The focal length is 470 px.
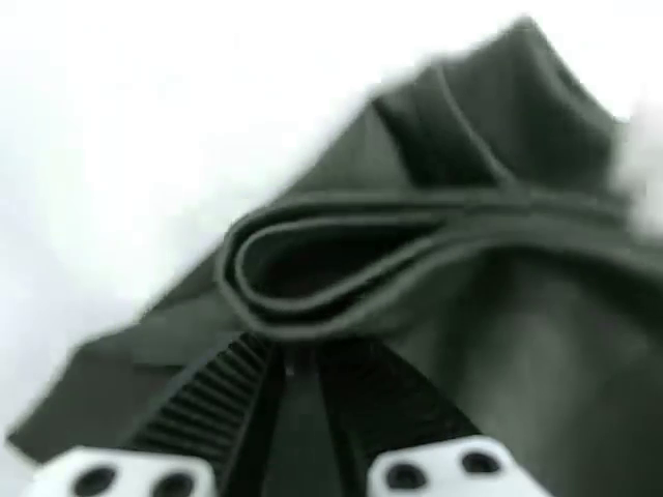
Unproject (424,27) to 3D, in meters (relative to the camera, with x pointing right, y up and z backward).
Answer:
(0.025, 0.060, -0.128)

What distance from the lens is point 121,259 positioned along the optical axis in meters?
0.143

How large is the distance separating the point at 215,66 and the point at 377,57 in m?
0.045

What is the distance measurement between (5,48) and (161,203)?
0.060 metres

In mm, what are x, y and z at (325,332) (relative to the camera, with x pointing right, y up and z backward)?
(-1, -22, -120)

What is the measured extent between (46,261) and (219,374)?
3.22 inches

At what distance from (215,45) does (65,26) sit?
0.138ft

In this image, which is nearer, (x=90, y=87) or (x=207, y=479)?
(x=207, y=479)

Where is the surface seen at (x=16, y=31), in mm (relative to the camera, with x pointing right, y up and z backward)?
(-88, 61, -130)

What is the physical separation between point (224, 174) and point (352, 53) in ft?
0.164

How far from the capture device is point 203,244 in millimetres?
142

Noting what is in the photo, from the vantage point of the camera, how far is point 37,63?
0.132 metres

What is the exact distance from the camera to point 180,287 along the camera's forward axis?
14.4 centimetres

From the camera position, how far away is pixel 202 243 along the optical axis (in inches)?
5.57

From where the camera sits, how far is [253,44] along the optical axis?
131mm

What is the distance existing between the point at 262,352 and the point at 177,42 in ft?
0.293

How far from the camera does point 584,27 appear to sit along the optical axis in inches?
4.98

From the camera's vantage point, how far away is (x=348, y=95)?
5.21 inches

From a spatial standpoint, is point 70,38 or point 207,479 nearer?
point 207,479

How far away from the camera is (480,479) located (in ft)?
0.233

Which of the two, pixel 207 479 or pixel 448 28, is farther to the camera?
pixel 448 28
